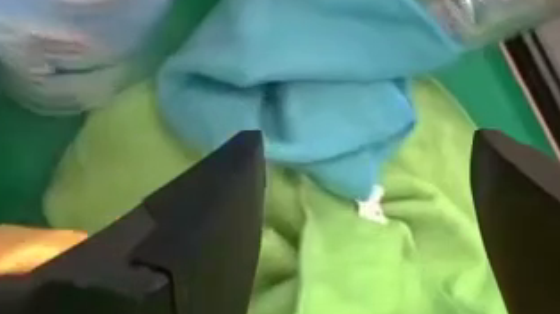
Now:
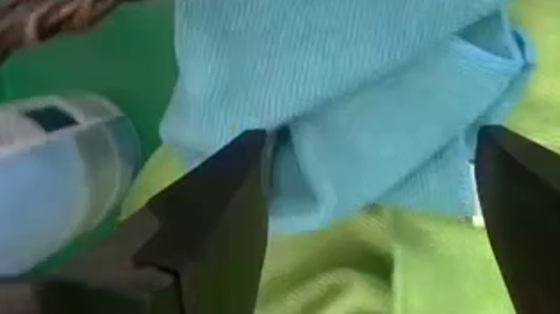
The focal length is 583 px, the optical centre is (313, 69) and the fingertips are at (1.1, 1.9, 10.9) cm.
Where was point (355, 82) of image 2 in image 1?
[346, 75]
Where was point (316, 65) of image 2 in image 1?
[324, 52]
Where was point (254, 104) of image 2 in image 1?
[276, 56]
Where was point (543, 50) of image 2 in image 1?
[418, 123]
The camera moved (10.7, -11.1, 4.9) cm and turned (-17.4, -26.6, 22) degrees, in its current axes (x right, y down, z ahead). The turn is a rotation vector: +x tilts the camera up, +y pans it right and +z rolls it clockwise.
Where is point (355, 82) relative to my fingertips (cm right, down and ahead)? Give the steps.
In image 1: (346, 75)
Lens distortion: small
With the camera's turn undone = (346, 75) rotated by (17.4, 26.6, -22) degrees = (613, -195)
Shift in y = -195 - 82 = -277 px
Pixels from centre = -195 - 69 = -264 px
Depth = (focal length × move down - pixels from centre × move ahead) / shift = (583 × (-11.1) - (-264) × 4.9) / (-277) = (-6471.3 - (-1293.6)) / (-277) = -5177.7 / (-277) = 18.7 cm
Right of the camera = (x - centre x) × depth / focal length = (355 - 313) × 18.7 / 583 = 1.3 cm
Down from the camera = (y - centre y) × depth / focal length = (82 - 69) × 18.7 / 583 = 0.4 cm
Offset = (right, down, depth) - fingertips = (1.3, 0.4, 18.7) - (1.1, 1.9, 10.9) = (0.2, -1.5, 7.8) cm
Between the fingers? no
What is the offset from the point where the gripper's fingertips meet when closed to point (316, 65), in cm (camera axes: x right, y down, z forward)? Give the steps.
In image 1: (324, 52)
Lens distortion: small
With the camera's turn undone = (324, 52) rotated by (17.4, 26.6, -22) degrees = (576, -208)
Shift in y = -208 - 65 = -273 px
Pixels from centre = -208 - 69 = -277 px
Depth = (focal length × move down - pixels from centre × move ahead) / shift = (583 × (-11.1) - (-277) × 4.9) / (-273) = (-6471.3 - (-1357.3)) / (-273) = -5114 / (-273) = 18.7 cm
Right of the camera = (x - centre x) × depth / focal length = (316 - 313) × 18.7 / 583 = 0.1 cm
Down from the camera = (y - centre y) × depth / focal length = (65 - 69) × 18.7 / 583 = -0.1 cm
Offset = (right, down, depth) - fingertips = (0.1, -0.1, 18.7) - (1.1, 1.9, 10.9) = (-1.0, -2.0, 7.8) cm
Between the fingers? no
